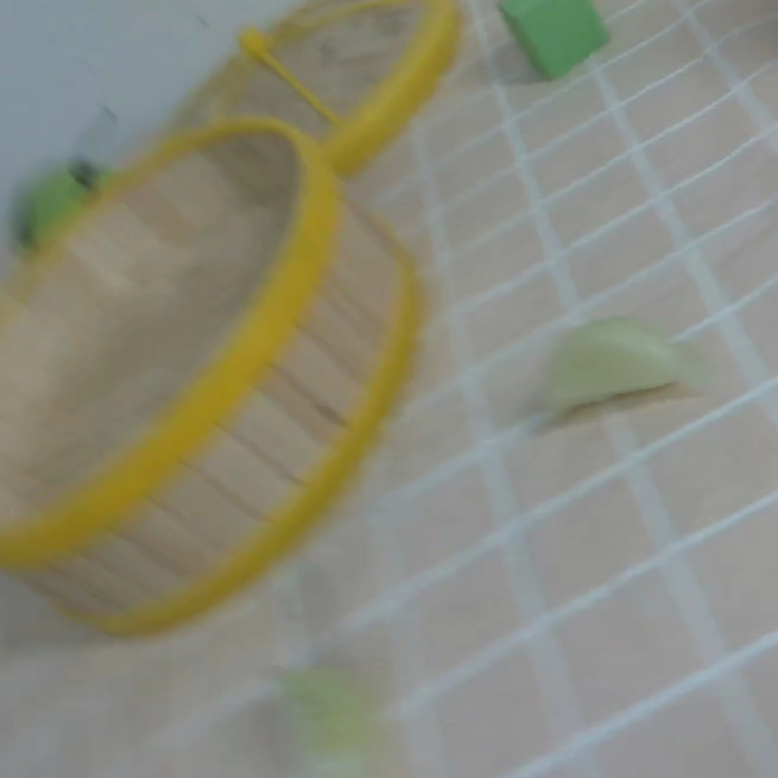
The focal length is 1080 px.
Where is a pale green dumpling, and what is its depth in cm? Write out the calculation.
Location: (615, 358)
Edge pixels: (612, 318), (625, 393)
Size in pixels = √((625 − 612)² + (393 − 318)²) = 76 px
Physical size ≈ 2.4 cm
Distance from the camera = focal length × physical size ÷ size in pixels = 1080 × 2.4 ÷ 76 = 34.1 cm
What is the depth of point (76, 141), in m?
0.789
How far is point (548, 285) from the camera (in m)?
0.408
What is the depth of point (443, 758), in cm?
31.1
